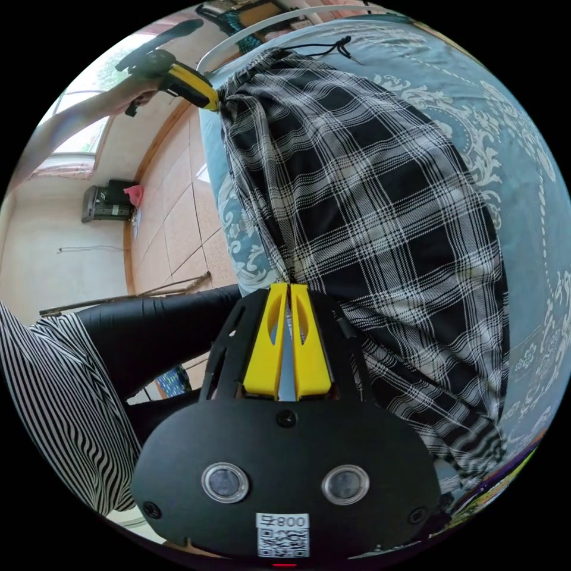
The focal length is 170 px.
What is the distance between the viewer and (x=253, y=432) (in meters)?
0.040

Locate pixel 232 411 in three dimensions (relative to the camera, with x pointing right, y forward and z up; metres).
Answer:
(-0.017, 0.045, -0.040)

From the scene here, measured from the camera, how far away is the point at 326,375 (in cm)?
6.4

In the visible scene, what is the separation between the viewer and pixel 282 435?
4.0 centimetres

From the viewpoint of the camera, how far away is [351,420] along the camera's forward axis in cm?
4.3

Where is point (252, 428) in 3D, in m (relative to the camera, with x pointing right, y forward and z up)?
(-0.010, 0.041, -0.043)

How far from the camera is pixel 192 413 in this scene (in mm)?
43

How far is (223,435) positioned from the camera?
0.038 meters

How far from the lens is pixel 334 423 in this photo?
0.042m

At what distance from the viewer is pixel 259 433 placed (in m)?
0.040

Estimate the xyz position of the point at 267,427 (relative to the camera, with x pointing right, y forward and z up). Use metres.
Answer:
(-0.006, 0.042, -0.043)

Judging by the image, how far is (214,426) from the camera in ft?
0.132
